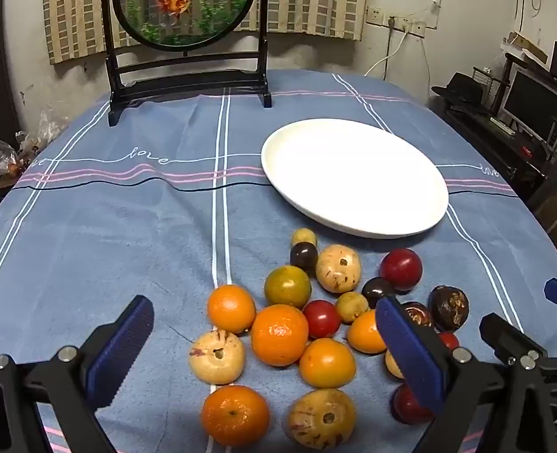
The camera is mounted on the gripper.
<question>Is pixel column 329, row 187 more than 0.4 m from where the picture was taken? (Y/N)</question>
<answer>N</answer>
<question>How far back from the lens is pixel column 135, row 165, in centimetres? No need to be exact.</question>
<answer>35 cm</answer>
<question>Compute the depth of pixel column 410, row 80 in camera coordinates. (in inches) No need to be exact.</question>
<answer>46 in</answer>
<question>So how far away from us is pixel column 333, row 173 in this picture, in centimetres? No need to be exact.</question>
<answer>37 cm</answer>
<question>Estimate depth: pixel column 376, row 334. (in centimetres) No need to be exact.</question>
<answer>19 cm</answer>
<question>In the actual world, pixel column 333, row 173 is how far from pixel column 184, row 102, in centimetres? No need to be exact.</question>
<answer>39 cm</answer>
